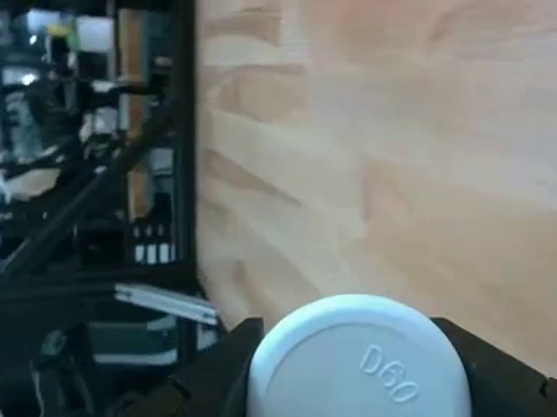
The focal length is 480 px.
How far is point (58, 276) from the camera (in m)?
0.595
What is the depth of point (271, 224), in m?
0.379
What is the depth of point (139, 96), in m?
1.418
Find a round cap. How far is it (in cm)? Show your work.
Position in the image: (360, 411)
Endpoints: (248, 412), (470, 412)
Apparent size = 470 - 248 = 222 px
True size ~ 3.8 cm
Depth = focal length * true size / apparent size = 480 * 3.8 / 222 = 8.2 cm
